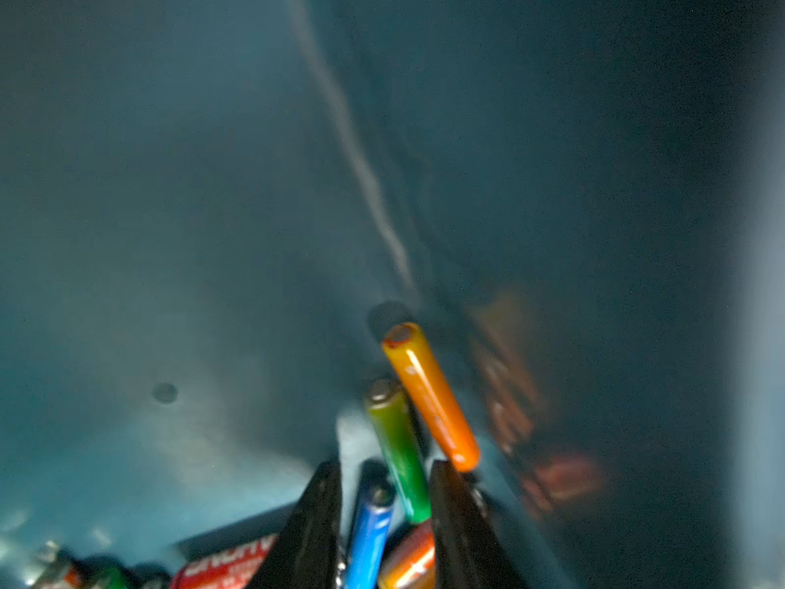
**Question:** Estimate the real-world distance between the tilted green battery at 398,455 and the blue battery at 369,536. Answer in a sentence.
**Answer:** The blue battery at 369,536 lies at a distance from the tilted green battery at 398,455 of about 29 mm.

